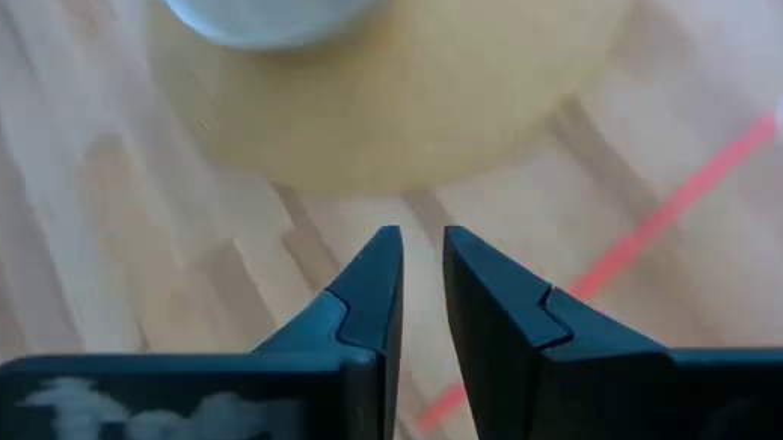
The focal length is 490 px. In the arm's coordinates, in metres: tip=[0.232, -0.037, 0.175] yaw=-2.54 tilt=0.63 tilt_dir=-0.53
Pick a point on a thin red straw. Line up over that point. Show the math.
Thin red straw: at (623, 253)
Spot straight below the gripper: (498, 265)
Error right in the picture ≈ 0.069 m
Error up in the picture ≈ 0.006 m
Picture right, in the arm's axes = (cos(yaw), sin(yaw)) = (cos(-2.54), sin(-2.54)) = (-0.824, -0.566)
Picture up, in the arm's axes = (-sin(yaw), cos(yaw)) = (0.566, -0.824)
Move = error right × picture right + error up × picture up = 0.069 × (-0.824, -0.566) + 0.006 × (0.566, -0.824) = (-0.053, -0.044) m
New position = tip + move = (0.232, -0.037) + (-0.053, -0.044) = (0.179, -0.081) m
Length of the move = √((-0.053)² + (-0.044)²) = 0.069 m
Lined up before the move (within 0.02 m)? 0.069 ≥ 0.02, so no
